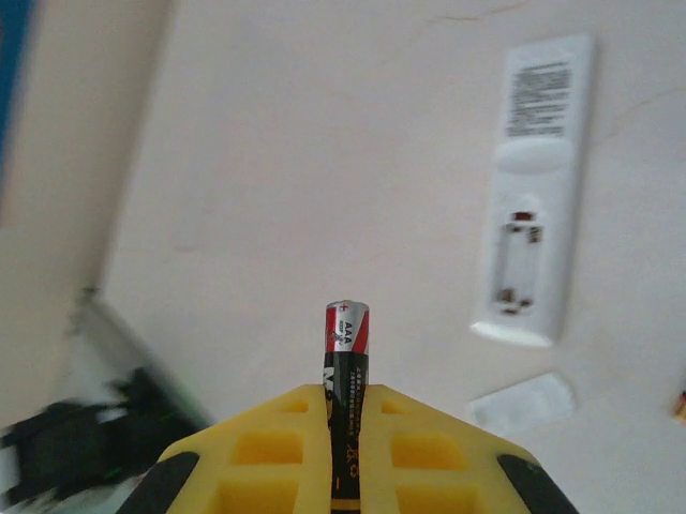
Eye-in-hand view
Check whether the distance from the camera to the white rectangular remote control at (536,193) is below 170 millimetres. Yes or no? Answer: No
Find the distance between point (60,306) and the camera. Measure in mm. Answer: Looks like 637 millimetres.
Tell me the distance from the viewpoint to point (195,62). Measure in mm. Answer: Somewhere near 510 millimetres.
What's the spatial distance between point (60,306) and the white rectangular remote control at (536,193)? Measure in mm. Answer: The distance is about 680 millimetres.
Given point (64,104) and point (525,193), return the one closer to the camera. Answer: The nearer one is point (525,193).
Compare the depth of point (462,271) and point (363,82). Which is farther? Answer: Point (363,82) sits farther back.
How much is the distance from point (64,104) to point (525,193)? Measure in mm. Answer: Looks like 586 millimetres.
